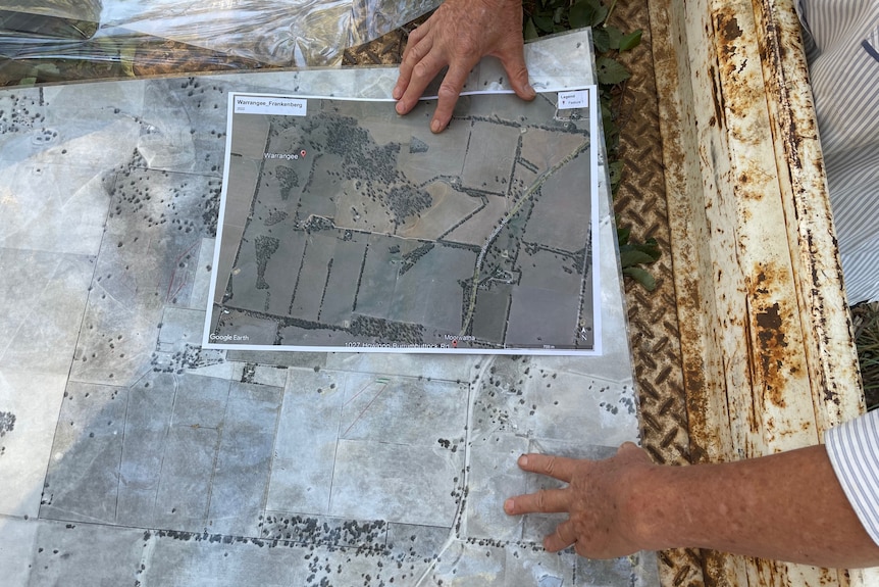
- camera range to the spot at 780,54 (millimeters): 713
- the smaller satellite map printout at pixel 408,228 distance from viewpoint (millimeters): 806
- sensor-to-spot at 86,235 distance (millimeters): 810
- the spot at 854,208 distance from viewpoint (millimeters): 727
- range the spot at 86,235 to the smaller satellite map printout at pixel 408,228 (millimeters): 354
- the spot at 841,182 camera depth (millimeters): 724
